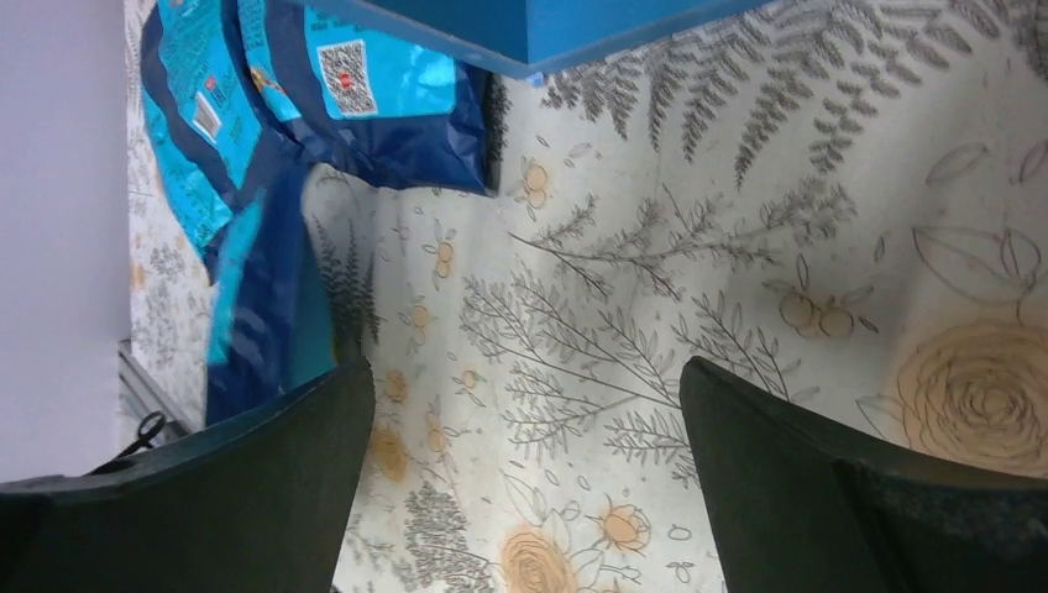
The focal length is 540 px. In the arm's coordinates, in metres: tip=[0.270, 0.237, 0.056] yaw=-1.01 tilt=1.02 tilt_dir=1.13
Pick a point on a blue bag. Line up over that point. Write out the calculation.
Blue bag: pixel (372, 98)
Going straight down, the gripper lands at: (623, 346)
Error right in the image ≈ -0.098 m
Error up in the image ≈ 0.097 m
Image right, in the arm's axes = (cos(yaw), sin(yaw)) = (cos(-1.01), sin(-1.01)) = (0.532, -0.847)
Image up, in the arm's axes = (-sin(yaw), cos(yaw)) = (0.847, 0.532)
Move = error right × image right + error up × image up = -0.098 × (0.532, -0.847) + 0.097 × (0.847, 0.532) = (0.030, 0.135) m
New position = tip + move = (0.270, 0.237) + (0.030, 0.135) = (0.300, 0.372) m
Length of the move = √(0.030² + 0.135²) = 0.138 m
Lined up to begin with (within 0.02 m)? 0.138 ≥ 0.02, so no
